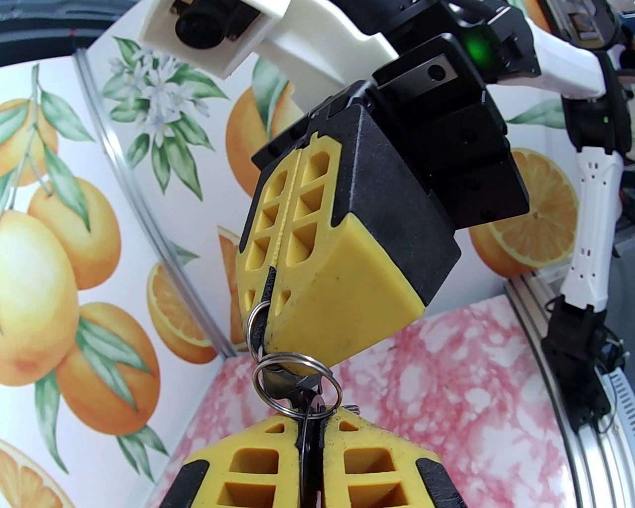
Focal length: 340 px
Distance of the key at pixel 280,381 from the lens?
8.3 cm
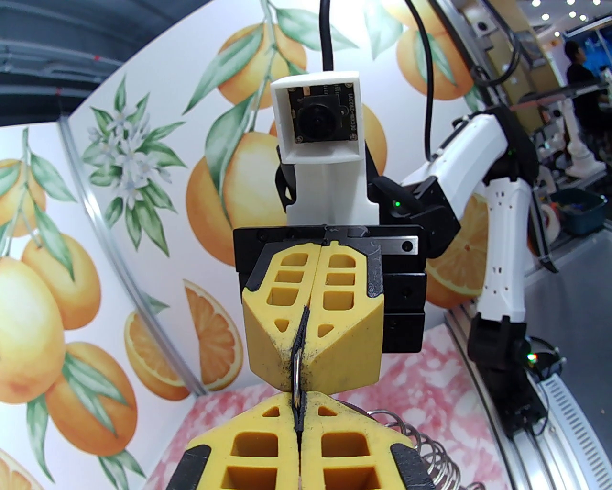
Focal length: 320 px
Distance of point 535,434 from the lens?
27.7 cm
